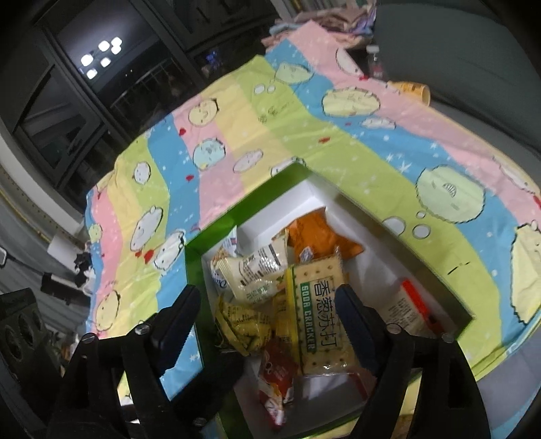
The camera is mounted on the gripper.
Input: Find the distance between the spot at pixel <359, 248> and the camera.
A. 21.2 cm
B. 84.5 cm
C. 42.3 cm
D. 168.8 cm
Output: A.
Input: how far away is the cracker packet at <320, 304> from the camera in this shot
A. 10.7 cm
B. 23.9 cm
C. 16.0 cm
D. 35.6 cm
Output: C.
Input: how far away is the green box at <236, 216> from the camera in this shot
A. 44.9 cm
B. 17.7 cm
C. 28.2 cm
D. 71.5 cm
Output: C.
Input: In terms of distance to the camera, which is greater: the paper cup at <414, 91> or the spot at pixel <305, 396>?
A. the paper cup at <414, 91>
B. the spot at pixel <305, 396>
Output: A.
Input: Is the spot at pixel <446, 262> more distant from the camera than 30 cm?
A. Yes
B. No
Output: B.
